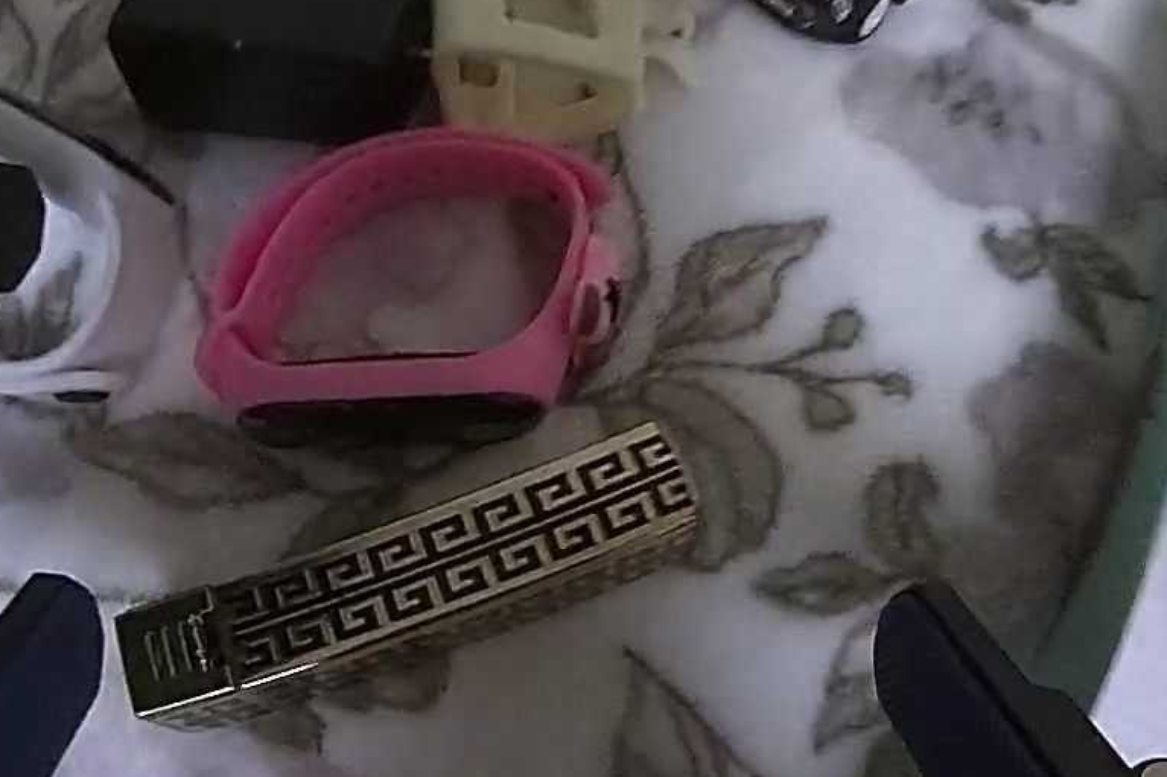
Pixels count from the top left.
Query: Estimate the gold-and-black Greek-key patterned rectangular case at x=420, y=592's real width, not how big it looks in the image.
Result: 1.7 centimetres wide.
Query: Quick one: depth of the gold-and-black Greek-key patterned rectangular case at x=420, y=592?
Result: The gold-and-black Greek-key patterned rectangular case at x=420, y=592 sits about 11.4 centimetres away.
